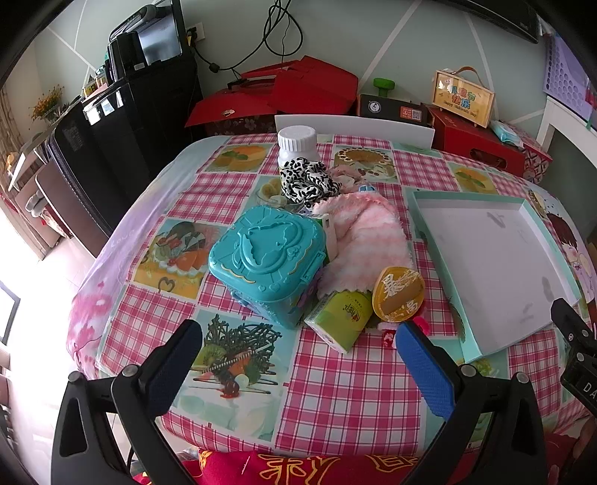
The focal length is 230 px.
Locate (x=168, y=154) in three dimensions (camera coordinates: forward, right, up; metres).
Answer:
(0.601, -0.415, 0.331)

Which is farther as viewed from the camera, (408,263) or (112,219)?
(112,219)

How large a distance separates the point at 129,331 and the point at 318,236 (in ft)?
0.836

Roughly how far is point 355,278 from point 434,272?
0.123 meters

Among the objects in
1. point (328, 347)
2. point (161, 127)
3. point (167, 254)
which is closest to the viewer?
point (328, 347)

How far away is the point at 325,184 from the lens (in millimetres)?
239

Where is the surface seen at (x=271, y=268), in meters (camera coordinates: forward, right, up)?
(0.158, -0.018, -0.008)

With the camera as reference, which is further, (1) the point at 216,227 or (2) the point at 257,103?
(2) the point at 257,103

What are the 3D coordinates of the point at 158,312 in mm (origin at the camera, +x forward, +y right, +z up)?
(235, -168, -67)

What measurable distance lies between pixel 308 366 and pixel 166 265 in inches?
8.76

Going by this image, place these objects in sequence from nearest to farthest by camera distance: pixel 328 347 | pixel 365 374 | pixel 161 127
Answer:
pixel 365 374 < pixel 328 347 < pixel 161 127

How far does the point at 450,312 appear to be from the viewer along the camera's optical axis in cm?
20.5

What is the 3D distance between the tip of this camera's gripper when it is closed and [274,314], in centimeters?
5.2

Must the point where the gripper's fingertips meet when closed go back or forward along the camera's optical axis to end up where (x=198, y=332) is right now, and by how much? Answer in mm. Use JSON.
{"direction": "back", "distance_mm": 33}

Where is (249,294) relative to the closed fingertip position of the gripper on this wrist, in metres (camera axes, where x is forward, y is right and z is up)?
(0.027, -0.034, 0.008)

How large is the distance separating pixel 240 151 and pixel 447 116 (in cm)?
61.8

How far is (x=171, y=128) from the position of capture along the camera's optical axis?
1.859ft

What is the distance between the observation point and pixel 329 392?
175mm

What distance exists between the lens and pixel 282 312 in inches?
6.86

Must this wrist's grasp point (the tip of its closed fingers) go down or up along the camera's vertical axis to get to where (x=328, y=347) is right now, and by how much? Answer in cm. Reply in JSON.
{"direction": "down", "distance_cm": 5.2}

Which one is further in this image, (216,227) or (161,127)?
(161,127)

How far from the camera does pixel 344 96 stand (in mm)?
445

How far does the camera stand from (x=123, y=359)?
197 millimetres

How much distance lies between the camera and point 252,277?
0.158m

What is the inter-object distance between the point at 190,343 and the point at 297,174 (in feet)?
0.714

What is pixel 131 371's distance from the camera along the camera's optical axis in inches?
2.36

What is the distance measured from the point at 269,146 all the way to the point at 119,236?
0.350 metres
